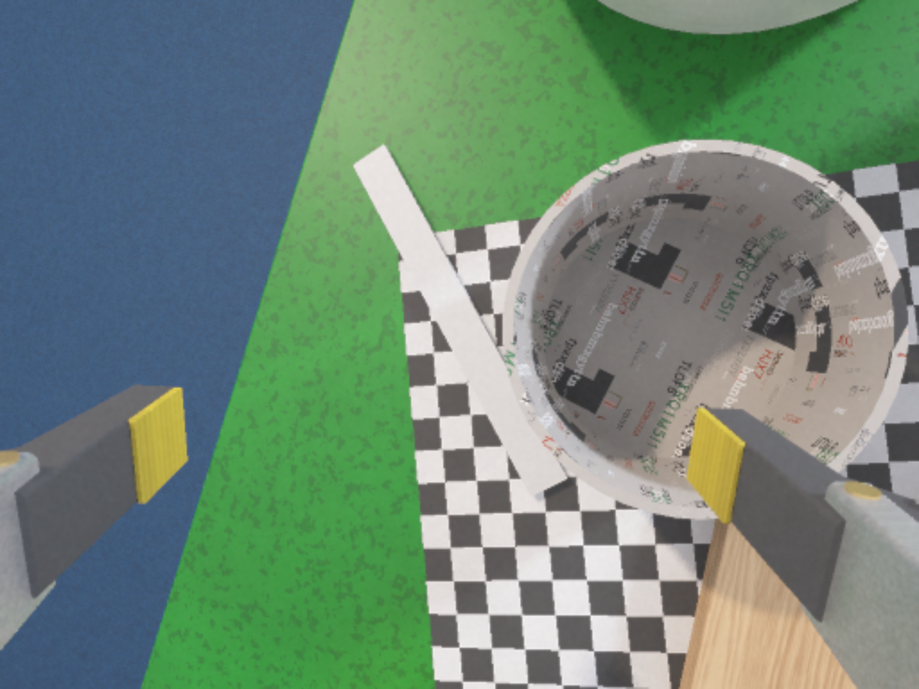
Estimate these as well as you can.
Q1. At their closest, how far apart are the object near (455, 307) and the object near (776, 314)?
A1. 1.1 cm.

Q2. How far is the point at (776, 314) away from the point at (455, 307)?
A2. 12.4 cm.

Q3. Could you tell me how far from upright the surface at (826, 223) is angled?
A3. 1 degree.

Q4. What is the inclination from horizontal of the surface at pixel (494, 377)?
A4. 0 degrees.

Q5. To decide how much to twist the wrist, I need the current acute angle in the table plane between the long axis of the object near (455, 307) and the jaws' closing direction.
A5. 59 degrees.

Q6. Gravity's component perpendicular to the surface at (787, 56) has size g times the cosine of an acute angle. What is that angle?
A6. 0 degrees.

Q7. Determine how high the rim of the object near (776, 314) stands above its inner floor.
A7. 6.9 cm.

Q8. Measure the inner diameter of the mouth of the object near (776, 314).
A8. 9.7 cm.

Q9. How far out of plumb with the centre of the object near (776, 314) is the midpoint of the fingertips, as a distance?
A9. 6.2 cm.

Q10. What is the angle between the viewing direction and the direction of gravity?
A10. 14 degrees.

